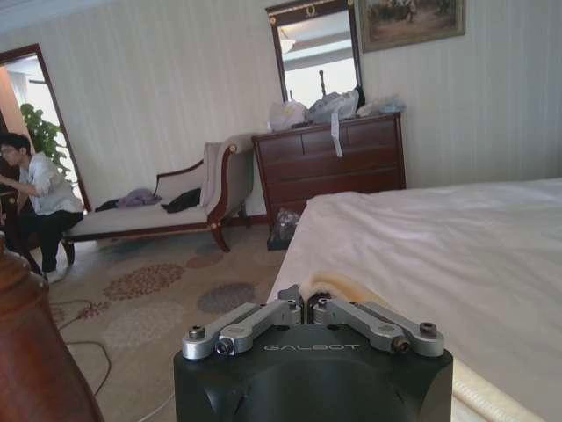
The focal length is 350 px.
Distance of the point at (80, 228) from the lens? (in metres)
3.10 metres
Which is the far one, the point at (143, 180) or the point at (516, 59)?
The point at (143, 180)
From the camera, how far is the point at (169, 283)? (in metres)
2.43 metres
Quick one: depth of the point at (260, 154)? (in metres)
2.86 metres
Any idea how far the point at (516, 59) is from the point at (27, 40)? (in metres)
4.54 metres
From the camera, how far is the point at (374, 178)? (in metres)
2.75 metres
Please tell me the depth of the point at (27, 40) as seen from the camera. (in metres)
3.46 metres
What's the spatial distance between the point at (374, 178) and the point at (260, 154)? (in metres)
0.95 metres
